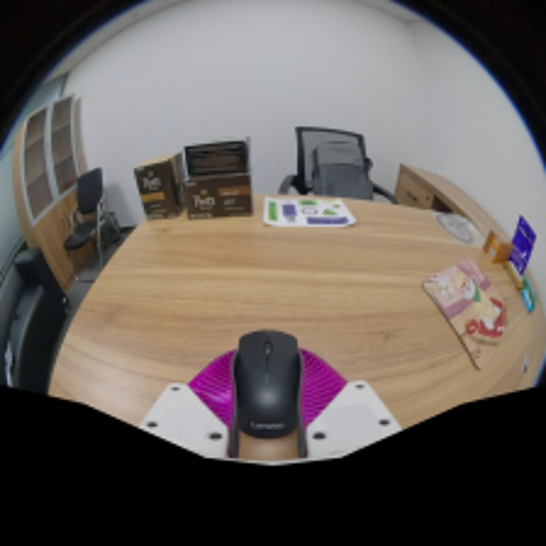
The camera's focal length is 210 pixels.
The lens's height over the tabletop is 22.3 cm.
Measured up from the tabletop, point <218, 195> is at 5.4 cm.
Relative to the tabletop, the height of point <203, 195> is 5.8 cm.
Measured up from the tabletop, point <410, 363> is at 0.0 cm.
